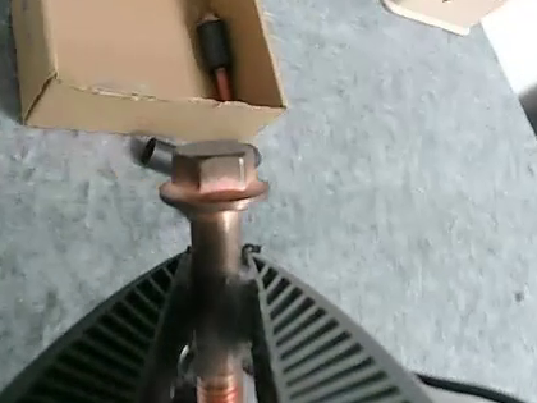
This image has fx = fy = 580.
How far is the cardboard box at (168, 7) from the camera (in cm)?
37.7
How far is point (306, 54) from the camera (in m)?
0.49
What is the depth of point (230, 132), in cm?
38.1
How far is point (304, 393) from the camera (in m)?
0.08
